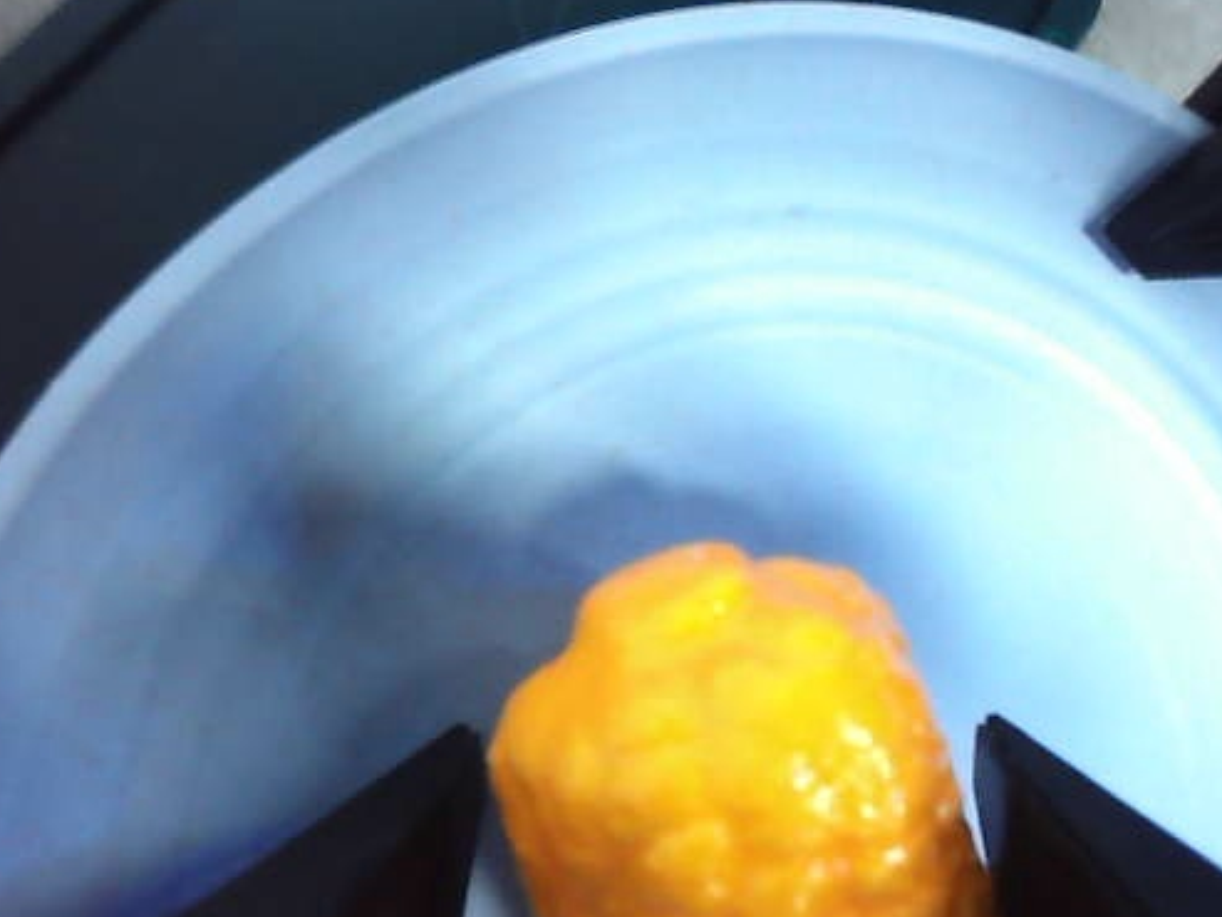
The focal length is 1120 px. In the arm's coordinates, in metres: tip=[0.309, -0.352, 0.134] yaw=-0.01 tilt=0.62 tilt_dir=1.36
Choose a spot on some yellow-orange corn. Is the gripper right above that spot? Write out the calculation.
Yellow-orange corn: pixel (752, 841)
Where the gripper would land: (741, 752)
Offset right in the picture ≈ -0.002 m
Offset up in the picture ≈ -0.008 m
Picture right, in the arm's axes = (cos(yaw), sin(yaw)) = (cos(-0.01), sin(-0.01)) = (1.000, -0.010)
Picture up, in the arm's axes = (-sin(yaw), cos(yaw)) = (0.010, 1.000)
Move = offset right * picture right + offset up * picture up = -0.002 * (1.000, -0.010) + (-0.008) * (0.010, 1.000) = (-0.002, -0.008) m
Target = tip + move = (0.309, -0.352) + (-0.002, -0.008) = (0.307, -0.360) m
Length of the move = sqrt((-0.002)^2 + (-0.008)^2) = 0.008 m
Lined up (within 0.02 m)? 0.008 < 0.02, so yes
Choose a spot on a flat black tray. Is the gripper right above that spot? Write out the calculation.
Flat black tray: pixel (417, 11)
Where the gripper would land: (741, 752)
Offset right in the picture ≈ -0.055 m
Offset up in the picture ≈ 0.155 m
Picture right, in the arm's axes = (cos(yaw), sin(yaw)) = (cos(-0.01), sin(-0.01)) = (1.000, -0.010)
Picture up, in the arm's axes = (-sin(yaw), cos(yaw)) = (0.010, 1.000)
Move = offset right * picture right + offset up * picture up = -0.055 * (1.000, -0.010) + 0.155 * (0.010, 1.000) = (-0.053, 0.156) m
Target = tip + move = (0.309, -0.352) + (-0.053, 0.156) = (0.256, -0.196) m
Length of the move = sqrt((-0.053)^2 + 0.156^2) = 0.165 m
Lined up (within 0.02 m)? 0.165 >= 0.02, so no
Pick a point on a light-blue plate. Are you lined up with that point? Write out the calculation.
Light-blue plate: pixel (913, 333)
Where the gripper would land: (741, 752)
Offset right in the picture ≈ 0.025 m
Offset up in the picture ≈ 0.054 m
Picture right, in the arm's axes = (cos(yaw), sin(yaw)) = (cos(-0.01), sin(-0.01)) = (1.000, -0.010)
Picture up, in the arm's axes = (-sin(yaw), cos(yaw)) = (0.010, 1.000)
Move = offset right * picture right + offset up * picture up = 0.025 * (1.000, -0.010) + 0.054 * (0.010, 1.000) = (0.026, 0.054) m
Target = tip + move = (0.309, -0.352) + (0.026, 0.054) = (0.335, -0.298) m
Length of the move = sqrt(0.026^2 + 0.054^2) = 0.060 m
Lined up (within 0.02 m)? 0.060 >= 0.02, so no
